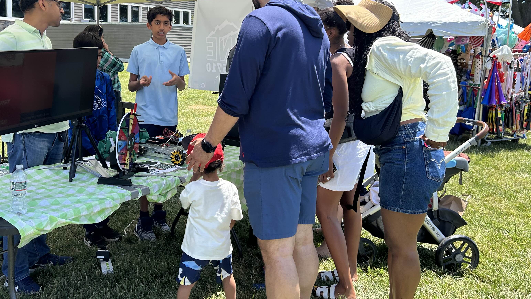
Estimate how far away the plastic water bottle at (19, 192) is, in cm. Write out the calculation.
Edge pixels: (18, 164), (19, 214)
Actual size ≈ 26.4 cm
Apparent size = √((19 - 18)² + (214 - 164)²) = 50 px
Focal length ≈ 460 px
Depth = focal length · actual size / apparent size = 460 · 26.4 / 50 = 242.9 cm
